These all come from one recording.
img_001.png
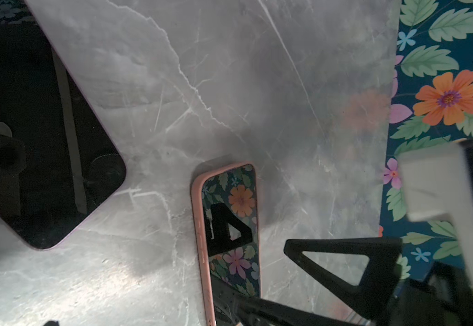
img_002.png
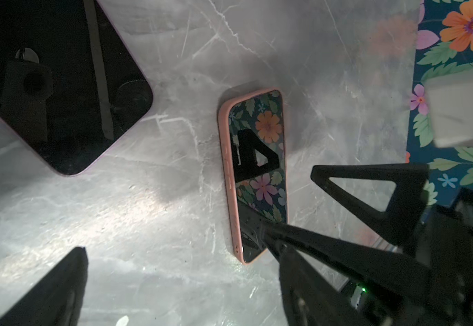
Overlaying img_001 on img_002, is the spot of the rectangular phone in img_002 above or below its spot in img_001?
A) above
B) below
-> A
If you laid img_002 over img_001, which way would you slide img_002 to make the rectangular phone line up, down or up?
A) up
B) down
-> B
